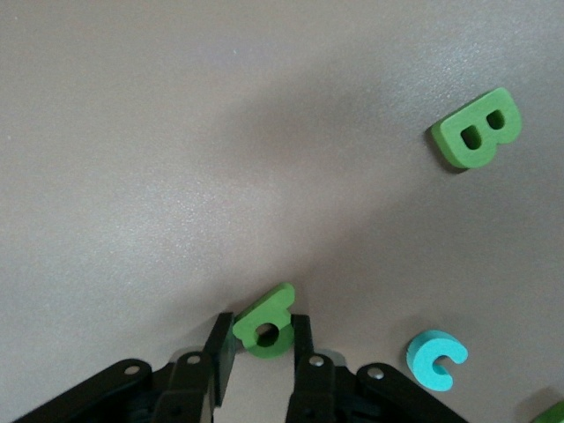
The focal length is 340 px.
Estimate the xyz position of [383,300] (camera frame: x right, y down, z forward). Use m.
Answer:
(0.045, 0.039, 0.155)

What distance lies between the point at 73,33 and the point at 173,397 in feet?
0.485

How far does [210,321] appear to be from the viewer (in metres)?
0.157

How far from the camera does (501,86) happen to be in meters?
0.145

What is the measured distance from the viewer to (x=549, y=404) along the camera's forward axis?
16.1cm

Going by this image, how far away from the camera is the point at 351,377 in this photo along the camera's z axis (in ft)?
0.380

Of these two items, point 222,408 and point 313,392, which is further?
point 222,408

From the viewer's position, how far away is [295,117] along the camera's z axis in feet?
0.480

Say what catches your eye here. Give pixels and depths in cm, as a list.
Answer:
- green letter (267, 321): 14.9 cm

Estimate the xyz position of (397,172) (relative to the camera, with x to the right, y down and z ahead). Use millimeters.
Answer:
(49, -19, 149)

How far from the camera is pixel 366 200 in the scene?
0.150 metres

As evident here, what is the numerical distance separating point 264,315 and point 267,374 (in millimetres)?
33

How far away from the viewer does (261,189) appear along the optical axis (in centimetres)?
15.0

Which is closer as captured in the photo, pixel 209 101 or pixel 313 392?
pixel 313 392

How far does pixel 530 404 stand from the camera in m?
0.161

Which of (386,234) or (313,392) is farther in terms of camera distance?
(386,234)

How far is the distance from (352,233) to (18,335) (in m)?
0.162

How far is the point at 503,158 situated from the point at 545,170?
1.9cm
